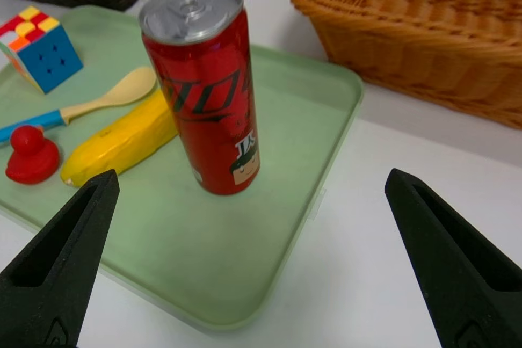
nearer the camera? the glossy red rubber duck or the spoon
the glossy red rubber duck
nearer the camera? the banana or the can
the can
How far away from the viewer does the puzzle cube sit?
about 34.0 cm
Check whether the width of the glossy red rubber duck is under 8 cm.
yes
